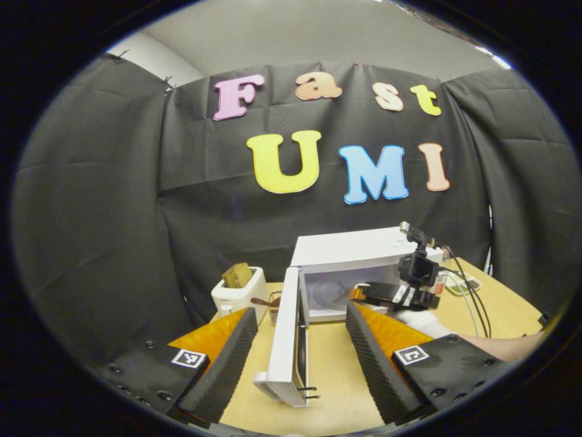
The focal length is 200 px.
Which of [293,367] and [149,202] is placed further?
[149,202]

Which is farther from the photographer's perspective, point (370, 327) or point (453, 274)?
point (453, 274)

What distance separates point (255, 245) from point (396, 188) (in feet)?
2.58

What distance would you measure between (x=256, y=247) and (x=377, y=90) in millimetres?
1254

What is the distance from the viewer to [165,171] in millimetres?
823

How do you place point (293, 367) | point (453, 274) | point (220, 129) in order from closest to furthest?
point (293, 367)
point (453, 274)
point (220, 129)

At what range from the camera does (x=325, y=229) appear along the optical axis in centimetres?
91.1

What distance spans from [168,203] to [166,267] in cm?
36.1

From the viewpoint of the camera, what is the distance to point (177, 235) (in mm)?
857

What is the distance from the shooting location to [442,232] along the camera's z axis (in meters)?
0.89

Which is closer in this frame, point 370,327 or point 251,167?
point 370,327

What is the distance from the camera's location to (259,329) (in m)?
0.56

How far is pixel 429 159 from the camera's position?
86.9cm

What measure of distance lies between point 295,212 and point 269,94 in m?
0.78

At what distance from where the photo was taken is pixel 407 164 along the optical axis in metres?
0.88

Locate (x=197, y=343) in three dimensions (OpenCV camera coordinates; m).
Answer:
(-0.054, 0.080, 0.079)

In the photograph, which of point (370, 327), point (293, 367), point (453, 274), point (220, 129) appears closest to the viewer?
point (370, 327)

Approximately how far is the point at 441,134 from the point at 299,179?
1.01 metres

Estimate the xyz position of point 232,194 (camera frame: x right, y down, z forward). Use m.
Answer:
(-0.273, -0.127, 0.869)

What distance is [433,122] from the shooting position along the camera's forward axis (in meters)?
0.85

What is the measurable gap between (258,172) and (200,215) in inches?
14.26

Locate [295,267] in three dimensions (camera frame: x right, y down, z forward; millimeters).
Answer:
(11, 146, 495)

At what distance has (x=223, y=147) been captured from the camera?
0.86 m
